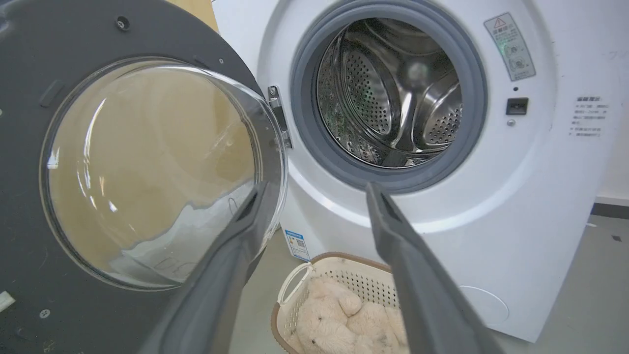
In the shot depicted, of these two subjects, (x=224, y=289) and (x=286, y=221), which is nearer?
(x=224, y=289)

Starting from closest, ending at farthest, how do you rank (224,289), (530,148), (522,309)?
(224,289), (530,148), (522,309)

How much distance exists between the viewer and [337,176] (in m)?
0.53

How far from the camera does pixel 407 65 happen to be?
2.273 ft

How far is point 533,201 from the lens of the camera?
0.33 meters

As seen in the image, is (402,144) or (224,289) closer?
(224,289)

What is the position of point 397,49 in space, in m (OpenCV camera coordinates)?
(0.239, -0.361, 0.677)

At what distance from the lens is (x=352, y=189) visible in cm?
52.6

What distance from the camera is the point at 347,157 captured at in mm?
572

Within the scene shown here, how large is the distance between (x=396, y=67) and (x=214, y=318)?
0.79 meters

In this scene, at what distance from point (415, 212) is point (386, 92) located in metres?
0.45

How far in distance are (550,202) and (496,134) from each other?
0.12 metres

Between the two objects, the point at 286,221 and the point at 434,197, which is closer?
the point at 434,197

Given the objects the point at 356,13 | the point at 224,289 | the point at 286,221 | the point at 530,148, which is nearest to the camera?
the point at 224,289

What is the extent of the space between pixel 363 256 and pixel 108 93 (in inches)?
22.64

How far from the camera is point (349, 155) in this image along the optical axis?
22.85 inches

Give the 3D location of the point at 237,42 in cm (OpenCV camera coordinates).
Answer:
(-15.5, -27.1, 48.3)

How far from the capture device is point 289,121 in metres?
0.53

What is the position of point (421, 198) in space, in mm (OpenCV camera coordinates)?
(199, 43, 442)

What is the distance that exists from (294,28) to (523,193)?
44.8 centimetres

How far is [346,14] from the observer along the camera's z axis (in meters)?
0.36

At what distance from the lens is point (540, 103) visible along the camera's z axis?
0.928 ft

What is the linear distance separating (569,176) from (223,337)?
41.5cm
